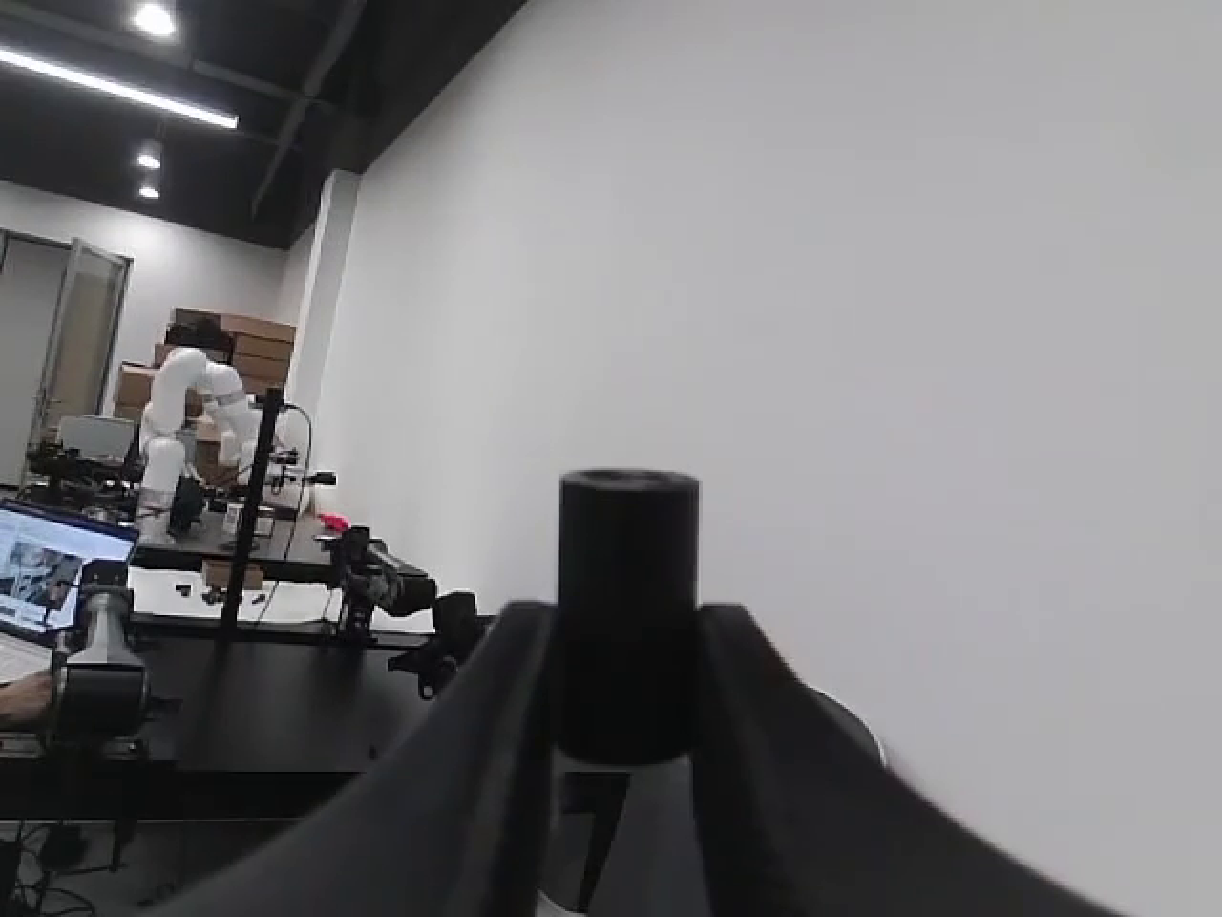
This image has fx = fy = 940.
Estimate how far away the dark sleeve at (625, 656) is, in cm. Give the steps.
Physical size: about 3.5 cm
Edge pixels: (624, 765), (629, 471)
Size in the image = sqrt((629 - 624)^2 + (765 - 471)^2) = 294 px
Distance from the camera = focal length * physical size / size in the image = 940 * 3.5 / 294 = 11.2 cm
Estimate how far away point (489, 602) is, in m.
2.29
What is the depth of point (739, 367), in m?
1.54
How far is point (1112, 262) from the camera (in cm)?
100.6
